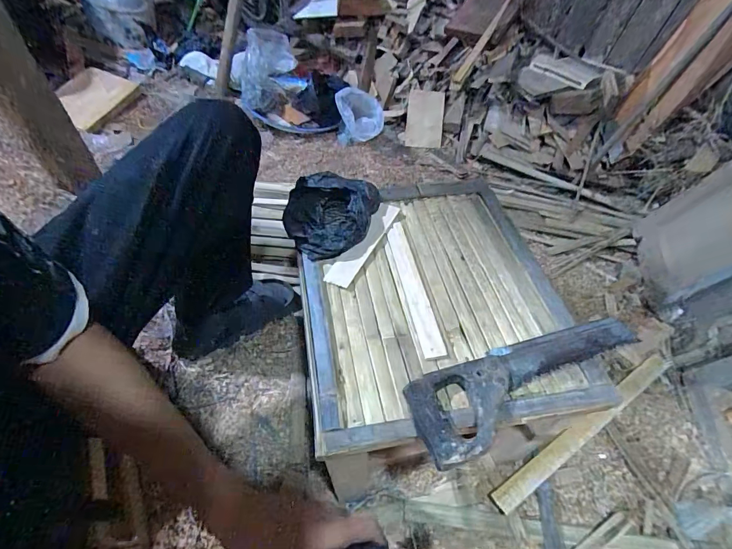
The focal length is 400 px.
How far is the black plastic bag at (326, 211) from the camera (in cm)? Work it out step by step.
Edge pixels: (283, 210), (378, 210)
Real size ≈ 14.2 cm
Size in the image = 378 - 283 = 95 px
Distance = focal length · real size / size in the image = 400 · 14.2 / 95 = 59.8 cm
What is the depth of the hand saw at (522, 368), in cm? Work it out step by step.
Edge pixels: (414, 427), (637, 339)
Real size ≈ 27.2 cm
Size in the image = √((637 - 414)² + (427 - 339)²) = 240 px
Distance = focal length · real size / size in the image = 400 · 27.2 / 240 = 45.3 cm
